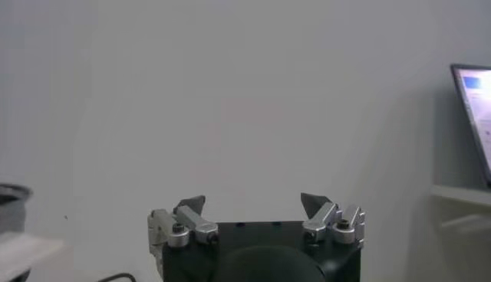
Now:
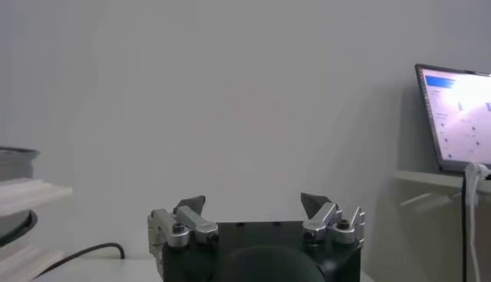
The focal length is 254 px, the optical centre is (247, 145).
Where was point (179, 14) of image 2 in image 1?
[187, 26]
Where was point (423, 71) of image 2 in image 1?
[460, 72]
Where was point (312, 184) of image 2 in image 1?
[337, 203]
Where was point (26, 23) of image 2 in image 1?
[33, 46]
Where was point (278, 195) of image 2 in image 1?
[300, 216]
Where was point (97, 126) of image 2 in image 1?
[106, 148]
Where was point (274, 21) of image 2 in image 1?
[289, 27]
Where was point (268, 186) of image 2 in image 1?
[288, 207]
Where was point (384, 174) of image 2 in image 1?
[419, 189]
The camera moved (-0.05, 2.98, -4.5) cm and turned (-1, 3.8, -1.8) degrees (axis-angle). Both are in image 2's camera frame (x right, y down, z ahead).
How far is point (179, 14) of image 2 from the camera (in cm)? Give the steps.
Same point in image 1: (187, 26)
Lens distortion: small
With the camera's turn undone = (187, 26) rotated by (1, -3.8, 1.8) degrees = (172, 16)
Disparity in x = 172 − 179 = -7 px, too small to triangulate
Estimated depth ≈ 56.5 cm
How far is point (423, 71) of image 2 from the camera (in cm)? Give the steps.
Same point in image 1: (460, 72)
Lens distortion: small
With the camera's turn undone = (460, 72) rotated by (1, -3.8, 1.8) degrees = (436, 77)
Disparity in x = 436 − 423 = 13 px
Pixels from centre = 436 − 247 = 189 px
Depth = (focal length × move right − pixels from centre × move ahead) ÷ disparity = (254 × (-0.05) − 189 × (-4.5)) ÷ 13 = (-12.7 − (-850.5)) ÷ 13 = 837.8 ÷ 13 = 64.4 cm
